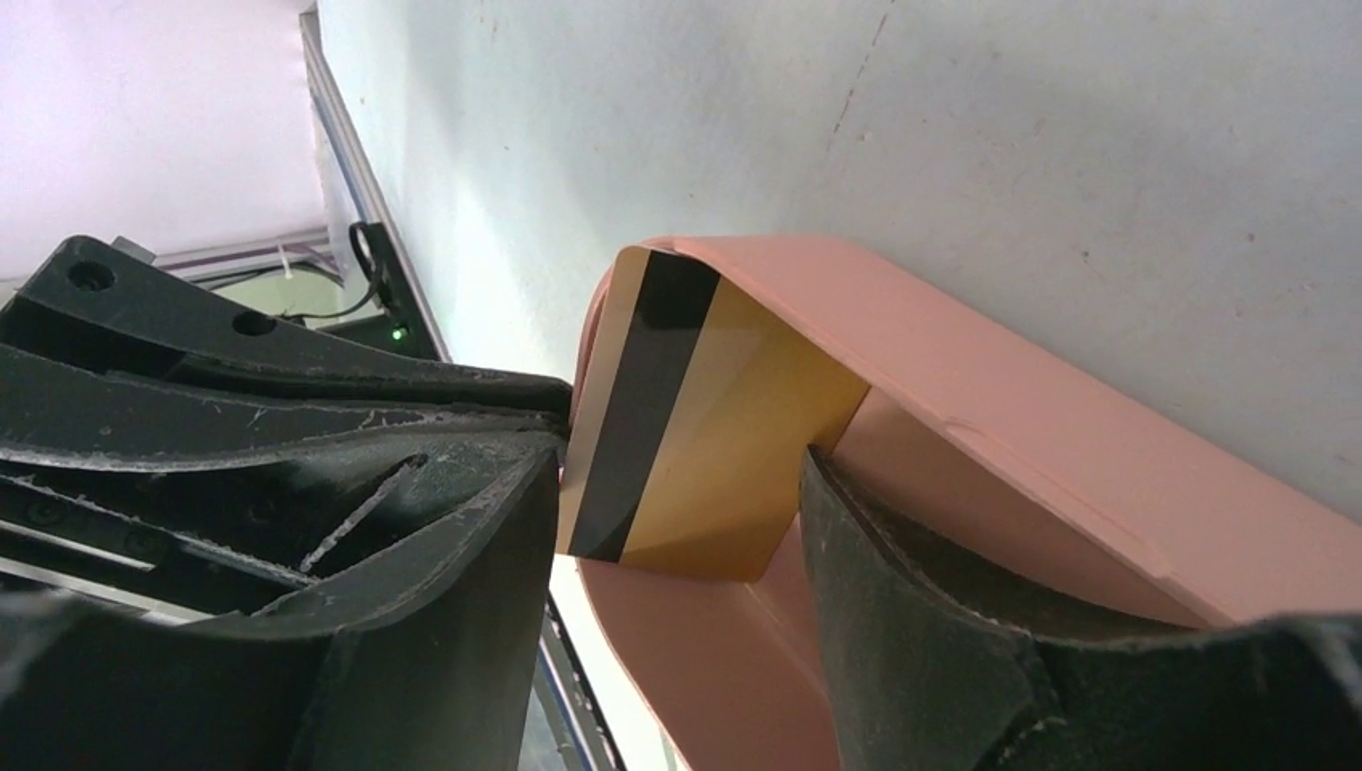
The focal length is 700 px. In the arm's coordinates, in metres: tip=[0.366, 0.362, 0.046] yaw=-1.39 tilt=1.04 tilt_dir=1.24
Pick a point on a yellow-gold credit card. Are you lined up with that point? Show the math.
Yellow-gold credit card: pixel (723, 436)
Where the gripper would land if lowered straight down: (679, 464)
Gap right in the image ≈ 0.007 m
Gap up in the image ≈ 0.008 m
Image right, in the arm's axes = (cos(yaw), sin(yaw)) = (cos(-1.39), sin(-1.39)) = (0.180, -0.984)
Image up, in the arm's axes = (-sin(yaw), cos(yaw)) = (0.984, 0.180)
Move = gap right × image right + gap up × image up = 0.007 × (0.180, -0.984) + 0.008 × (0.984, 0.180) = (0.009, -0.005) m
Target = tip + move = (0.366, 0.362) + (0.009, -0.005) = (0.375, 0.357) m
Distance to move = √(0.009² + (-0.005)²) = 0.010 m
Lined up (within 0.02 m)? 0.010 < 0.02, so yes
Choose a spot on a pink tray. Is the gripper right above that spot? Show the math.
Pink tray: pixel (1046, 466)
Where the gripper would land if lowered straight down: (679, 464)
Gap right in the image ≈ 0.076 m
Gap up in the image ≈ 0.041 m
Image right, in the arm's axes = (cos(yaw), sin(yaw)) = (cos(-1.39), sin(-1.39)) = (0.180, -0.984)
Image up, in the arm's axes = (-sin(yaw), cos(yaw)) = (0.984, 0.180)
Move = gap right × image right + gap up × image up = 0.076 × (0.180, -0.984) + 0.041 × (0.984, 0.180) = (0.054, -0.067) m
Target = tip + move = (0.366, 0.362) + (0.054, -0.067) = (0.420, 0.295) m
Distance to move = √(0.054² + (-0.067)²) = 0.086 m
Lined up (within 0.02 m)? 0.086 ≥ 0.02, so no
